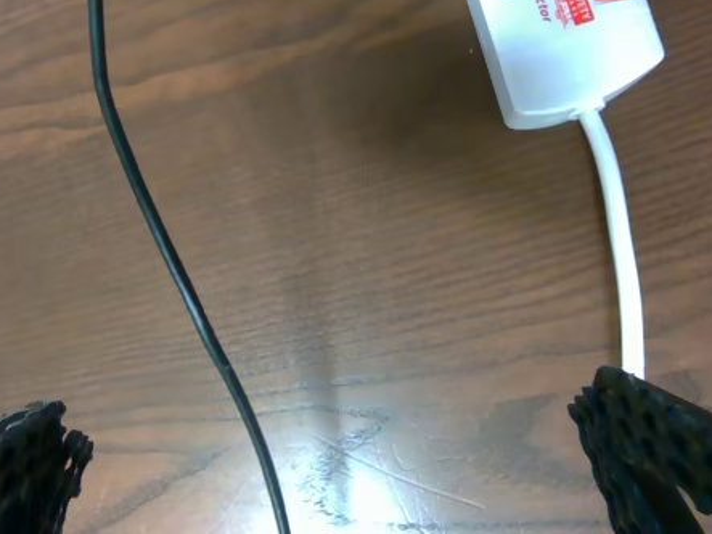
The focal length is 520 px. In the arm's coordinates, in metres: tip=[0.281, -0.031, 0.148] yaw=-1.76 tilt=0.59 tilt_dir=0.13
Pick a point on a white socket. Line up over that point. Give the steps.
White socket: pixel (561, 28)
Where the gripper would land: (372, 357)
Error right in the image ≈ 0.082 m
Error up in the image ≈ 0.139 m
Image right, in the arm's axes = (cos(yaw), sin(yaw)) = (cos(-1.76), sin(-1.76)) = (-0.188, -0.982)
Image up, in the arm's axes = (-sin(yaw), cos(yaw)) = (0.982, -0.188)
Move = error right × image right + error up × image up = 0.082 × (-0.188, -0.982) + 0.139 × (0.982, -0.188) = (0.121, -0.107) m
New position = tip + move = (0.281, -0.031) + (0.121, -0.107) = (0.402, -0.138) m
Distance to move = √(0.121² + (-0.107)²) = 0.162 m
Lined up before moving (within 0.02 m)? 0.162 ≥ 0.02, so no
